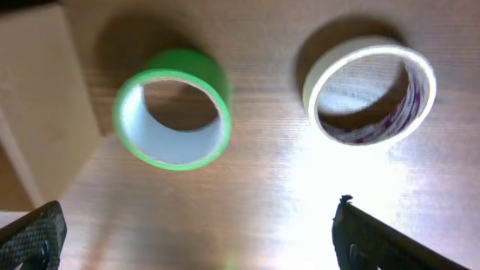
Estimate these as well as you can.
Query: If the white roll at <391, 129> and the green tape roll at <174, 149> swapped places, which one would move rightward in the picture, the white roll at <391, 129> or the green tape roll at <174, 149>? Format: JSON
Result: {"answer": "the green tape roll"}
Query: Which direction, right or left from the camera's perspective, does the green tape roll at <174, 149> travel if someone pushes it directly toward the white roll at <391, 129>? Format: JSON
Result: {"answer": "right"}
